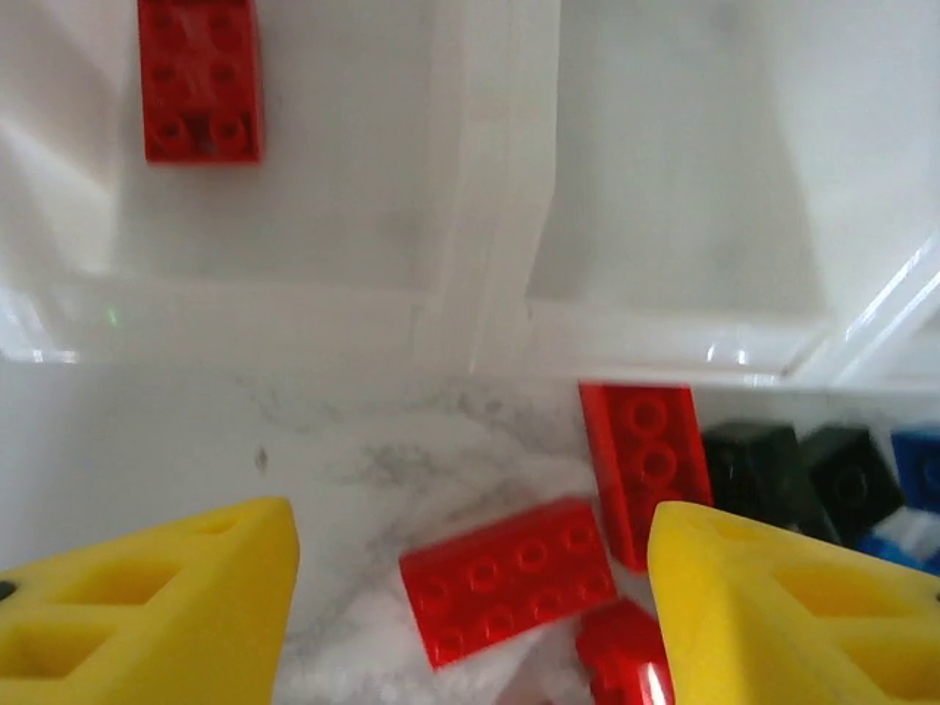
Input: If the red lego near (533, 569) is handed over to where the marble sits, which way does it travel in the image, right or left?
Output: left
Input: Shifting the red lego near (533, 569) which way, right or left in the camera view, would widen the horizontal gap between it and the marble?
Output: right
